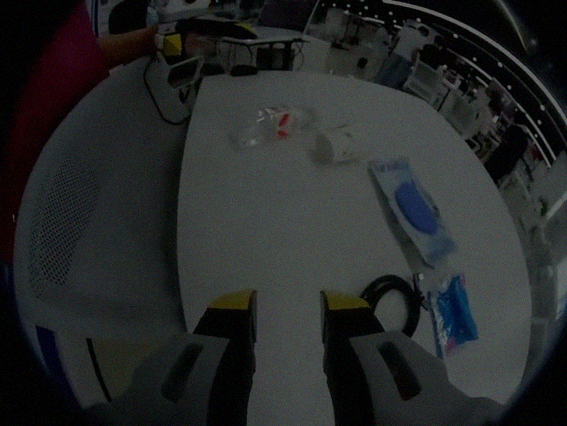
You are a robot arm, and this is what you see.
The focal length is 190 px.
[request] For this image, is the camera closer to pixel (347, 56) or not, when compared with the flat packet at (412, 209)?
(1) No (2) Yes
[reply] (1) No
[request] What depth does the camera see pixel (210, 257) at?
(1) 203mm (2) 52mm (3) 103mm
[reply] (1) 203mm
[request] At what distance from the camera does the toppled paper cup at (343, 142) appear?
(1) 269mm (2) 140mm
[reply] (1) 269mm
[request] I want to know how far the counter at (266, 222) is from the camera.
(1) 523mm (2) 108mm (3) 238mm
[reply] (3) 238mm
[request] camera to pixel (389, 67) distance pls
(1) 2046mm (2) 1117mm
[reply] (1) 2046mm
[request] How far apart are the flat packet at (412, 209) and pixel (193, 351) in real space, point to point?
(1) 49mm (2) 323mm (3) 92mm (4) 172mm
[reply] (2) 323mm
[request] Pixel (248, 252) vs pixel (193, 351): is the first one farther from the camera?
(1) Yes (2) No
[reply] (1) Yes
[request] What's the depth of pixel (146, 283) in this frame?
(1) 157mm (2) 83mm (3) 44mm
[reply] (1) 157mm
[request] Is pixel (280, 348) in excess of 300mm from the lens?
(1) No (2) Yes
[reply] (1) No
